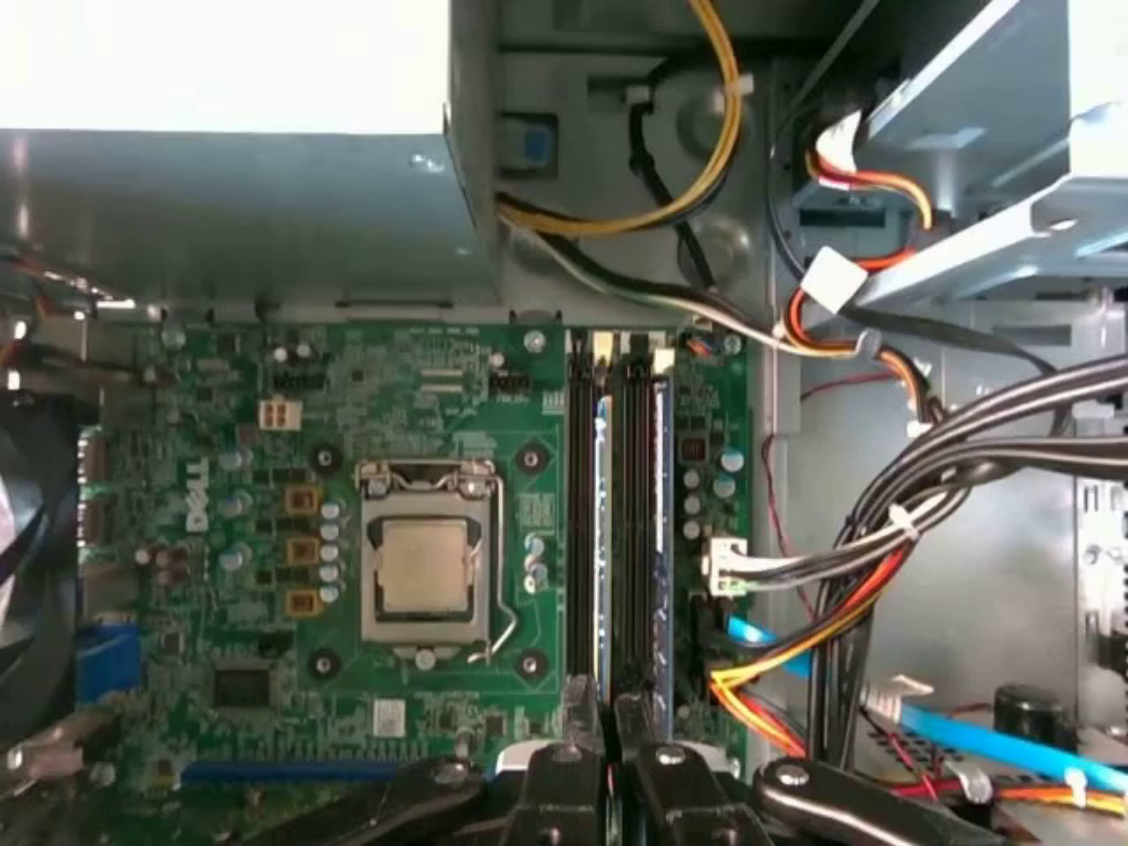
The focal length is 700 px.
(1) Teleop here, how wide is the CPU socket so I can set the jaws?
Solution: To grasp the CPU socket, the gripper must open about 0.050 meters.
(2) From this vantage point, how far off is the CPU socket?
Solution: The camera depth at the CPU socket is 0.252 meters.
